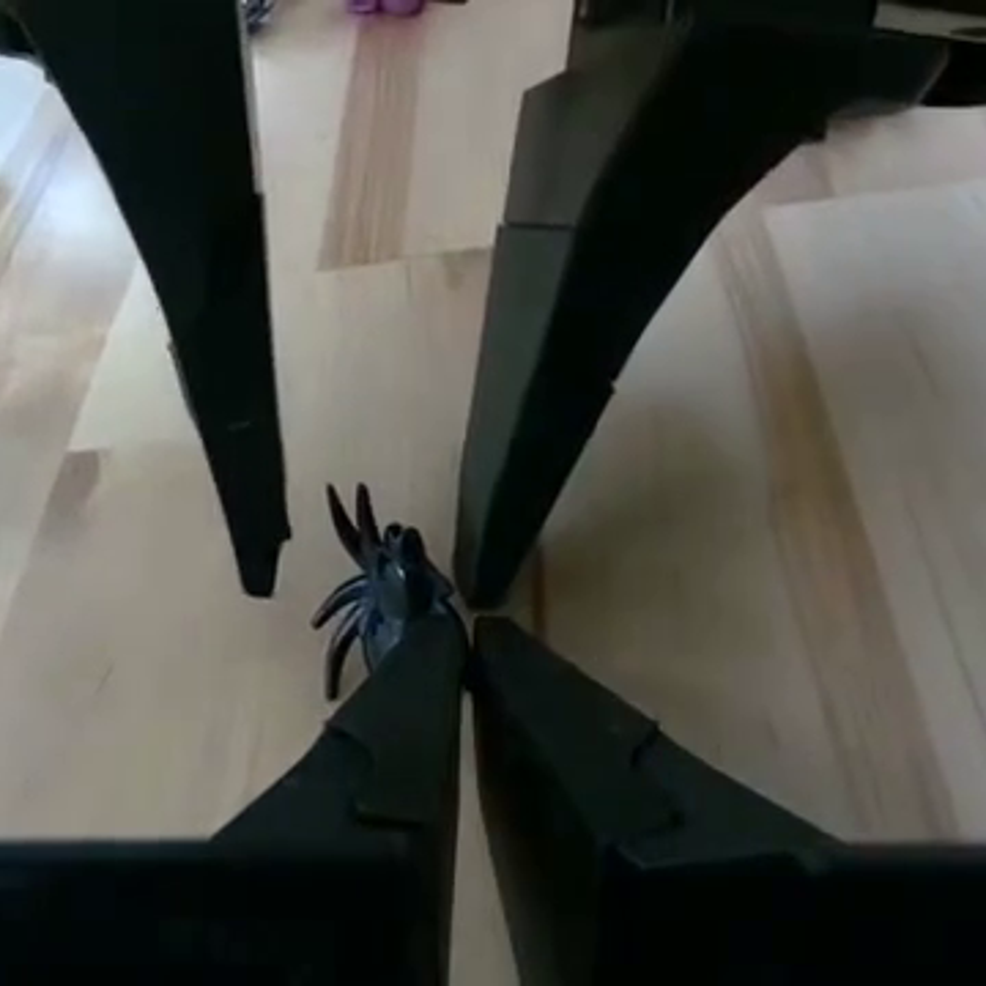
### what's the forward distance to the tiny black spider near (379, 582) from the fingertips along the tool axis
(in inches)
0.6

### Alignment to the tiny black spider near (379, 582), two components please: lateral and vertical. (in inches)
left: 0.4, then up: 0.1

